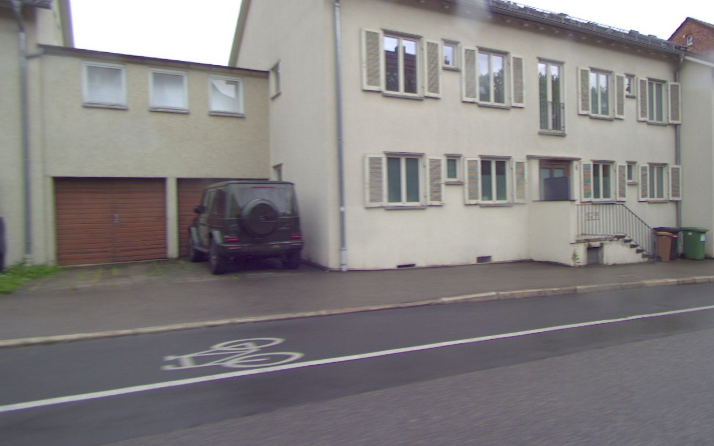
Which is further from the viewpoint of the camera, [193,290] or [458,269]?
[458,269]

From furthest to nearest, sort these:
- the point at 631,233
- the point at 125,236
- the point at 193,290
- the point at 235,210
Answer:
the point at 631,233, the point at 125,236, the point at 235,210, the point at 193,290

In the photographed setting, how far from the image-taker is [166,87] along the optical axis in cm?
1366

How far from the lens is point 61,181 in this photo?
41.7 ft

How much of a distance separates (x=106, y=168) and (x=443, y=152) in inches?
351

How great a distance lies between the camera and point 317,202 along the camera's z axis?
444 inches

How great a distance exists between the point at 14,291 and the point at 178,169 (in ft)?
21.7

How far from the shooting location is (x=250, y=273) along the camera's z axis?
9954 mm

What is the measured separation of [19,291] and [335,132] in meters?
6.44

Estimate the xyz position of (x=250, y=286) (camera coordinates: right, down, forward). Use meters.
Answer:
(-2.21, 1.26, 10.04)

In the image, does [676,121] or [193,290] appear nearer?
[193,290]

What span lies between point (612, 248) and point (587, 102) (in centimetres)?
458

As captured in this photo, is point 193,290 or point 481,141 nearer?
point 193,290

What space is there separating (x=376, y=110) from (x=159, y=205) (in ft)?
22.5

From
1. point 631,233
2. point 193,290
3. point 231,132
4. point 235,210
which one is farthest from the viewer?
point 631,233

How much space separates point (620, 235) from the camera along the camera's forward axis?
531 inches

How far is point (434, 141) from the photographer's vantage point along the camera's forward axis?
477 inches

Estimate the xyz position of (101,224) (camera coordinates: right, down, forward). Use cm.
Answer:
(-686, 2, 1316)

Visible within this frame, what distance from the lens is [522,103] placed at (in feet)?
44.4

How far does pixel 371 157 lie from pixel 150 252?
6.98 m

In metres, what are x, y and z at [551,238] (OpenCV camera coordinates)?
(5.36, 0.42, 12.88)

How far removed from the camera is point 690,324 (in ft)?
53.9

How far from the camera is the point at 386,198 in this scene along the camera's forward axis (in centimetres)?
1165
